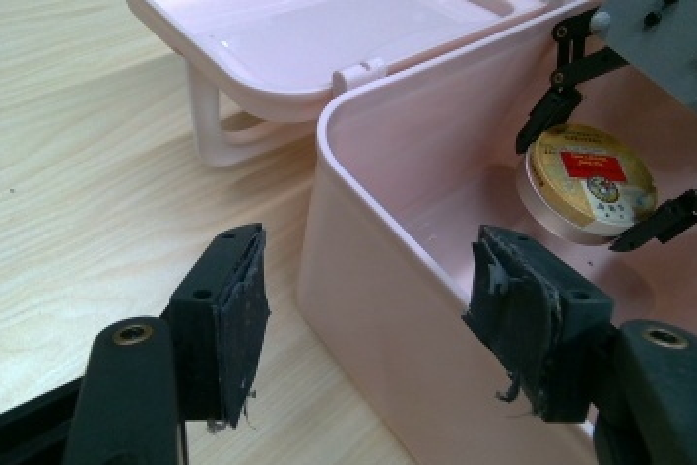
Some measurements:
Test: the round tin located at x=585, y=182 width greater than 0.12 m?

No

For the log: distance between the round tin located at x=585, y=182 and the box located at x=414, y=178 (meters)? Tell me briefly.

It comes to 0.090 m.

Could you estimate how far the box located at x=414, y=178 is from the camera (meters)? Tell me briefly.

The depth is 0.254 m.

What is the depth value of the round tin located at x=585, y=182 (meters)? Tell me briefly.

Maybe 0.224 m.

